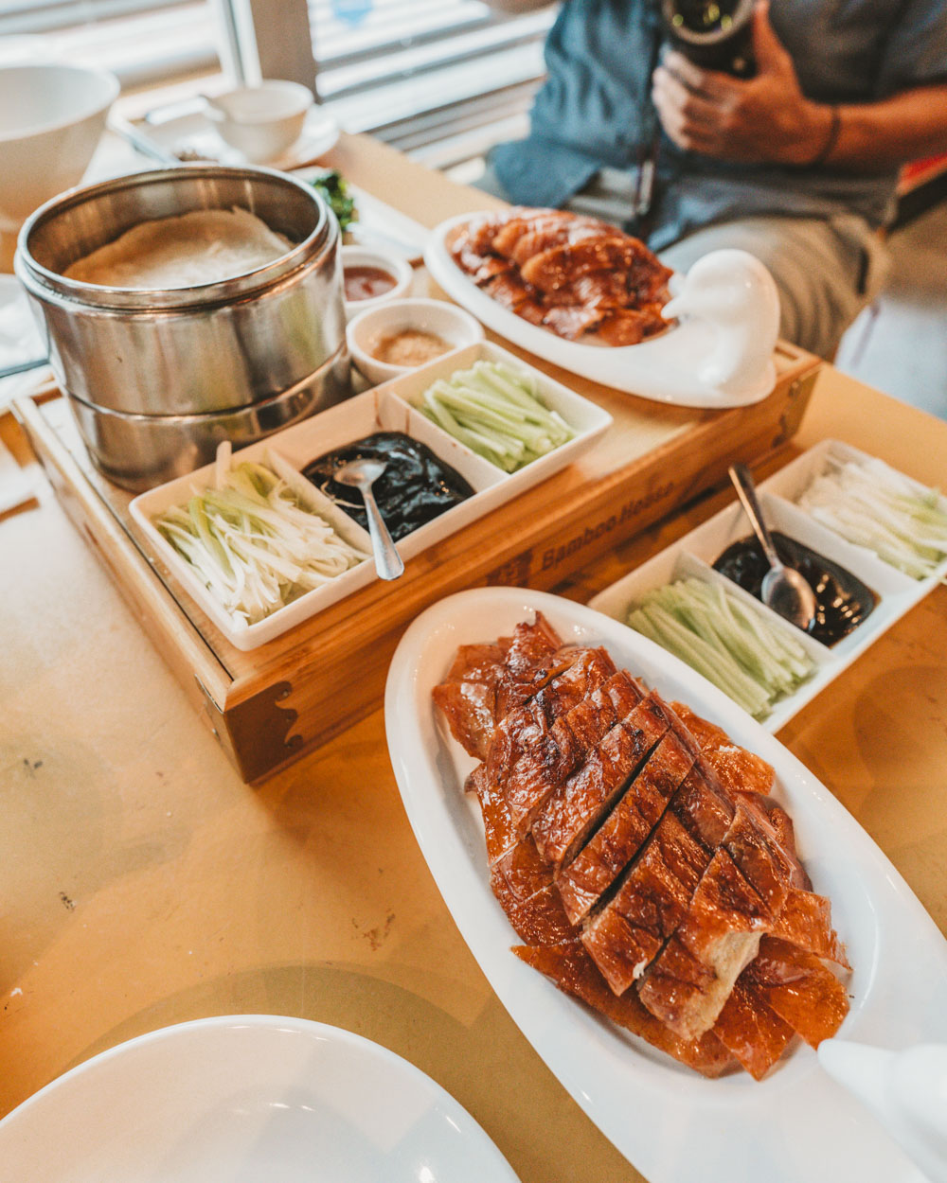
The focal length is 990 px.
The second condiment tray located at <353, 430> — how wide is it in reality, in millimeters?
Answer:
Approximately 99 mm.
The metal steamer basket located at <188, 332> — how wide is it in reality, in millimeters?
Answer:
Approximately 166 mm.
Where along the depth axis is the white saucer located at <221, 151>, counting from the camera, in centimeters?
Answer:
Close to 94.7 cm.
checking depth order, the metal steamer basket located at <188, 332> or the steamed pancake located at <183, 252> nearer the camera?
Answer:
The nearer one is the metal steamer basket.
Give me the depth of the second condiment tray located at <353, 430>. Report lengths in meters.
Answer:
Somewhere near 0.611 m.
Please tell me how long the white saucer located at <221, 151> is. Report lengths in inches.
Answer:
Estimated 7.2 in.
